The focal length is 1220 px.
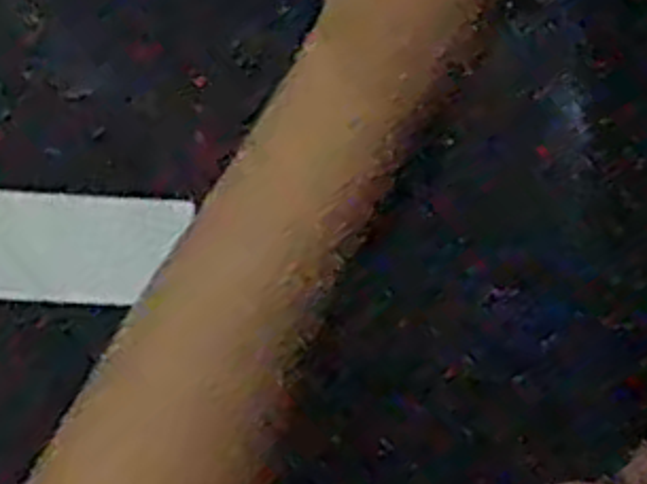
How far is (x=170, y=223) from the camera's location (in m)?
0.445

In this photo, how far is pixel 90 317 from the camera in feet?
1.421

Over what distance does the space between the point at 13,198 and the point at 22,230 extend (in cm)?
1.4

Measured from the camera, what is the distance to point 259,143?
1.489 feet

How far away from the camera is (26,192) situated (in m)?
0.450

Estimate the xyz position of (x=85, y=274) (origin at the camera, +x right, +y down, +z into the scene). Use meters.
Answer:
(-0.084, 0.012, 0.434)

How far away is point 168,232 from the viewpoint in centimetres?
44.3

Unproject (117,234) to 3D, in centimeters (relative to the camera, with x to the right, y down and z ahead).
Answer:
(-7.4, -0.3, 44.2)

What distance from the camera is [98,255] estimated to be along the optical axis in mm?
438

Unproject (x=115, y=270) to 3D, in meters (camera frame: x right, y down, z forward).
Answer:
(-0.074, 0.010, 0.436)

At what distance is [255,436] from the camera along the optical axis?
45.1 cm

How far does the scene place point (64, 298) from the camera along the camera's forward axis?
1.411 ft

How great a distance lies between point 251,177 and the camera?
0.456m
